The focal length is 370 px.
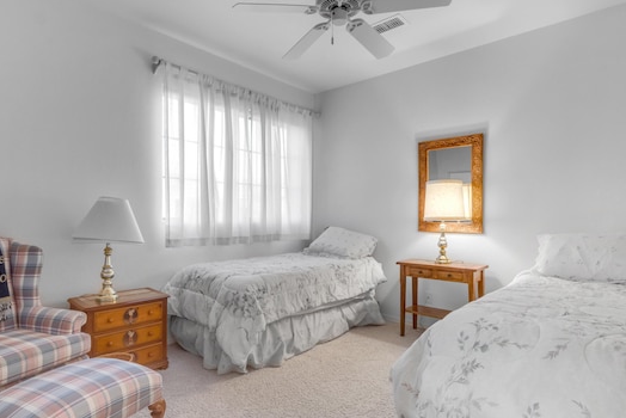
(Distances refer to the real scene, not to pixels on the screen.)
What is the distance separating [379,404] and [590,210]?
7.37 feet

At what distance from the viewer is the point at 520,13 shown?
2981mm

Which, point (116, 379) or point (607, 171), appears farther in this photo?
point (607, 171)

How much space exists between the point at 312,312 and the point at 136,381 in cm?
182

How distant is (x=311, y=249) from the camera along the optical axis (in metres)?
4.14

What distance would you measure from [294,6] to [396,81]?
2.14 metres

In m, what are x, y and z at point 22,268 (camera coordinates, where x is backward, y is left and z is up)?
(-2.20, 1.77, -0.36)

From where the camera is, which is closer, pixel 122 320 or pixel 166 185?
pixel 122 320

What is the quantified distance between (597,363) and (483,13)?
8.94 ft

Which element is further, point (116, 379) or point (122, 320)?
point (122, 320)

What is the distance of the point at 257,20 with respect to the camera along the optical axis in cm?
303

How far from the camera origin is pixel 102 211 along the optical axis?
2.50m

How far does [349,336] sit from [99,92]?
2992 mm

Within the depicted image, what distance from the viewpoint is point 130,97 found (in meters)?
3.03

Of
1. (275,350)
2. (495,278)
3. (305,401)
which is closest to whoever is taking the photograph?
(305,401)

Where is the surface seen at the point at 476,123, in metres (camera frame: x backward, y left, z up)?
(-3.57, -1.54, 0.81)

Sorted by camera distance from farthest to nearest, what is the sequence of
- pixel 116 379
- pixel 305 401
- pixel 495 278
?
pixel 495 278, pixel 305 401, pixel 116 379

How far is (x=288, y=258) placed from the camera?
12.4ft

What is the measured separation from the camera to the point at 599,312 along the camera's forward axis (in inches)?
65.3

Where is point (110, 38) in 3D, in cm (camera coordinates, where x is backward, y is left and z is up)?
(-291, 161, 135)

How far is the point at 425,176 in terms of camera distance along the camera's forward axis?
151 inches

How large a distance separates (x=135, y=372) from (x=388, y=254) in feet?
9.77

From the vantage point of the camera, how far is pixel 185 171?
3342 mm
